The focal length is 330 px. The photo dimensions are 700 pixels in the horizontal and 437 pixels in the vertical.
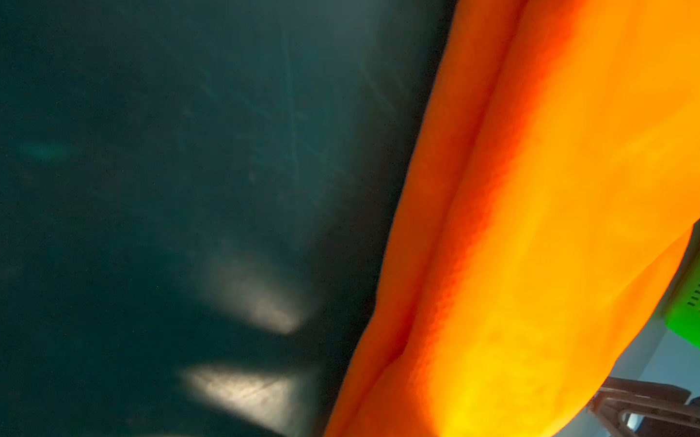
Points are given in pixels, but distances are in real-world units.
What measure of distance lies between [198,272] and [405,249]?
0.045 metres

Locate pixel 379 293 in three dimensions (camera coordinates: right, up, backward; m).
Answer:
(0.008, -0.018, -0.081)

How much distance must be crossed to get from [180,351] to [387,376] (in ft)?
0.155

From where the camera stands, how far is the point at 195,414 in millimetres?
70

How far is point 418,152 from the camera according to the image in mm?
77

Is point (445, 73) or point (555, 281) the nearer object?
point (445, 73)

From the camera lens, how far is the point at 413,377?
0.074 m

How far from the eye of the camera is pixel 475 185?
0.070 m

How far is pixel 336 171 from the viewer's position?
74mm

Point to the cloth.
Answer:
(529, 215)

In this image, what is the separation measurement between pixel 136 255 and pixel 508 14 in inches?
3.18

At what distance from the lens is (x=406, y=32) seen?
0.241 feet

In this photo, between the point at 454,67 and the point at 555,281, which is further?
the point at 555,281

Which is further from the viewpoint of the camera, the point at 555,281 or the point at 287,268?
the point at 555,281

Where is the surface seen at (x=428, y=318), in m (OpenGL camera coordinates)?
(0.019, -0.022, -0.073)

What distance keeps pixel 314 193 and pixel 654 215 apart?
14.3 centimetres

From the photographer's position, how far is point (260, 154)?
6.4 centimetres

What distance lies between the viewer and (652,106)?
0.096 m
